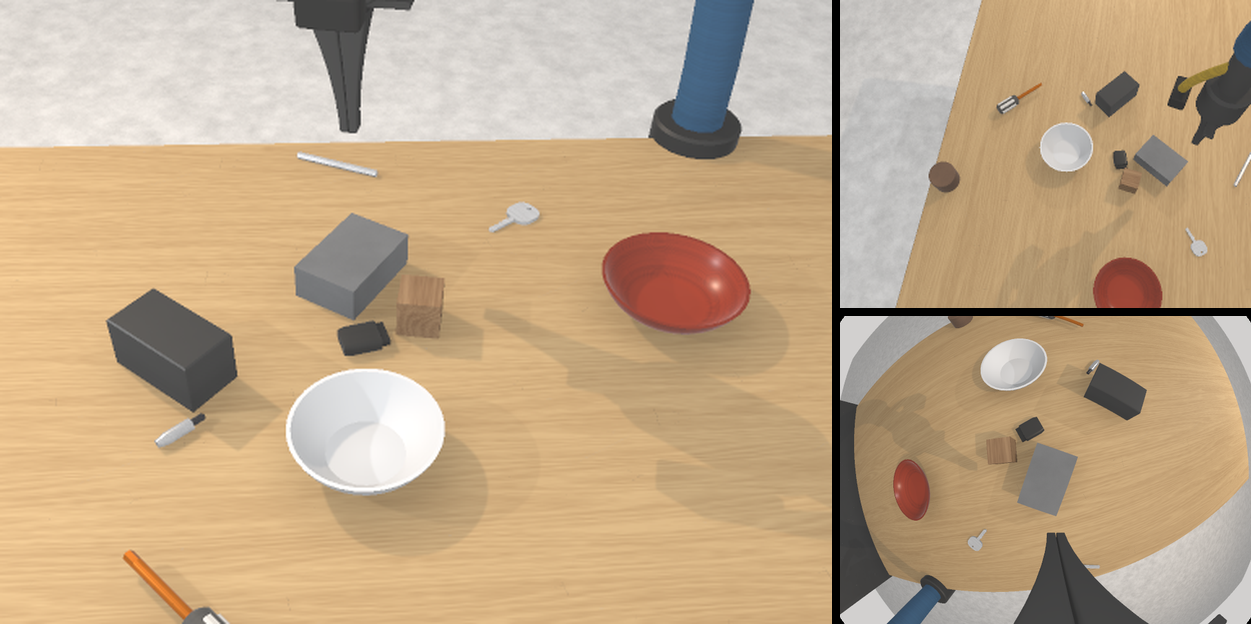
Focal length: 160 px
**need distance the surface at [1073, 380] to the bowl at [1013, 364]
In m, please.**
0.11 meters.

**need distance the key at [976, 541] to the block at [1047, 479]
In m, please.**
0.18 meters.

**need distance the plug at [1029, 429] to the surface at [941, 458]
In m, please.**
0.17 meters.

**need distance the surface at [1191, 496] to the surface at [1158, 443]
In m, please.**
0.15 meters.

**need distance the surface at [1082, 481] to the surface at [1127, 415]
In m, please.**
0.13 meters.

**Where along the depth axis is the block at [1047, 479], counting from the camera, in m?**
0.21 meters.

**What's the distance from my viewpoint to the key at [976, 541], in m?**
0.24 meters.

